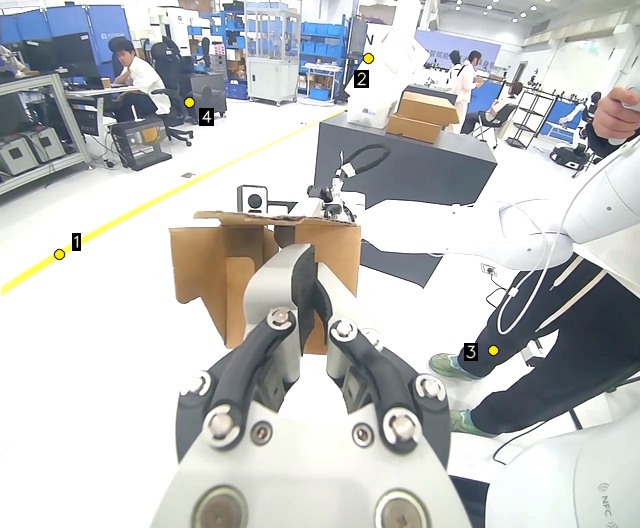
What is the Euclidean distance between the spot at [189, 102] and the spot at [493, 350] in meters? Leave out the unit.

4.56

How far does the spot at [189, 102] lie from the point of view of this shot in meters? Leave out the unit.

3.44

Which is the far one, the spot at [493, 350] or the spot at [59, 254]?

spot at [59, 254]

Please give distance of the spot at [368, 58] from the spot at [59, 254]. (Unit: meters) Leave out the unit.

2.17

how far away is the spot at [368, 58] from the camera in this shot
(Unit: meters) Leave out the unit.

0.90

